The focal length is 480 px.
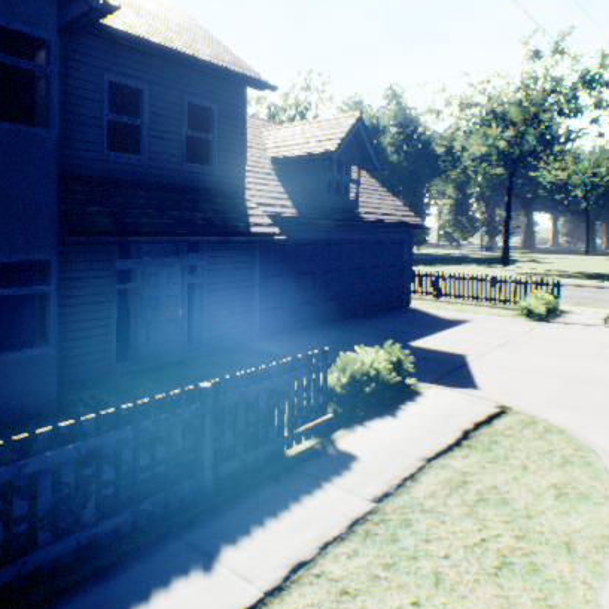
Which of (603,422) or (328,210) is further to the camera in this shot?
(328,210)

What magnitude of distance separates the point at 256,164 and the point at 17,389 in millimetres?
10207

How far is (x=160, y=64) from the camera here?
9.64 metres

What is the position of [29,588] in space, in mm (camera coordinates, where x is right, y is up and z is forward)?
(-2294, -2325, 4049)

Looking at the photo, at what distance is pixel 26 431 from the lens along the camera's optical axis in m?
6.84

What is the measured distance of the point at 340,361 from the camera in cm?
838

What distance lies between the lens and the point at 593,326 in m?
16.8

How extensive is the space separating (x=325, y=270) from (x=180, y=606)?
12279 mm

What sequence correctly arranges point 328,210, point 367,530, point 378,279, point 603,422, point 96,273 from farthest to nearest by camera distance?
point 378,279, point 328,210, point 96,273, point 603,422, point 367,530

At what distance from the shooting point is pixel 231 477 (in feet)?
19.2

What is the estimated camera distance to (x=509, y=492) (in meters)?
5.88

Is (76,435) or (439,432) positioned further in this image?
(439,432)

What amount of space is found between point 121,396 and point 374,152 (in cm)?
1203

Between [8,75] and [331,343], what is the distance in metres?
9.62

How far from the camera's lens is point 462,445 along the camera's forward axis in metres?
7.02

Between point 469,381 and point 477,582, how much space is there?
6.15 meters

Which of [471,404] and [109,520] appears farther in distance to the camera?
[471,404]

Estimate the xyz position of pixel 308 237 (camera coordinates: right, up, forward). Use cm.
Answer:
(9, 212, 1459)

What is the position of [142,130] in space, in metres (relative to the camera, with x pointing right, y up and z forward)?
(-3.48, 3.74, 9.54)

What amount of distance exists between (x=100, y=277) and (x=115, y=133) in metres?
3.10

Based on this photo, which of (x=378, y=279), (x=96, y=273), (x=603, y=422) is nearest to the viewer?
(x=603, y=422)

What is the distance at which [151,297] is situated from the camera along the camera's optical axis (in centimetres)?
1031

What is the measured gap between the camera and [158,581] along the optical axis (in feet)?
13.5
